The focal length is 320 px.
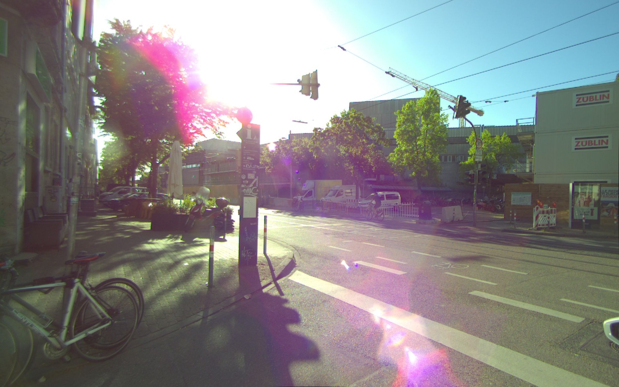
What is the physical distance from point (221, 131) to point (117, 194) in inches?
507

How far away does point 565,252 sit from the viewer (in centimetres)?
894

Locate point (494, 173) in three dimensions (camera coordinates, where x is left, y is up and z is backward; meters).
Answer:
(-31.61, 3.72, -55.09)

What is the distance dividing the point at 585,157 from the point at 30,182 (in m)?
28.4

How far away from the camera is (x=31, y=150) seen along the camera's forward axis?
25.1ft

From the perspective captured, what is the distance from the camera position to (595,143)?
68.1 feet

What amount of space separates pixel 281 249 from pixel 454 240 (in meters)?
6.21

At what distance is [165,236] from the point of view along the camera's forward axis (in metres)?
9.74

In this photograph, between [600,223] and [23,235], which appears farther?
[600,223]

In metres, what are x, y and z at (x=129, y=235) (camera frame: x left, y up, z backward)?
(5.25, -1.11, -9.13)

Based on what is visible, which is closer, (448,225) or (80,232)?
(80,232)

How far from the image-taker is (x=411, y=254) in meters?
8.12

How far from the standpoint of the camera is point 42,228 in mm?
6403

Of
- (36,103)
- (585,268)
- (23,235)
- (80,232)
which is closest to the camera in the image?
(23,235)

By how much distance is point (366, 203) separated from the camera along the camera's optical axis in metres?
25.8

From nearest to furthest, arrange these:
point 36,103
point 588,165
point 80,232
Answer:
1. point 36,103
2. point 80,232
3. point 588,165

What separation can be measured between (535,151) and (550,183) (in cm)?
280

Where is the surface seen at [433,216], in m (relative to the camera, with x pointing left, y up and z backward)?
(-9.06, -1.47, -23.60)

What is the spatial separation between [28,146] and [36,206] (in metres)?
1.43

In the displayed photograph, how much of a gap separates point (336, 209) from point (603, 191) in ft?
63.6

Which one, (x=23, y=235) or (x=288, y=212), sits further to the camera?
(x=288, y=212)

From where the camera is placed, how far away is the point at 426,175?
4386 centimetres

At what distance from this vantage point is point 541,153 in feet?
73.7
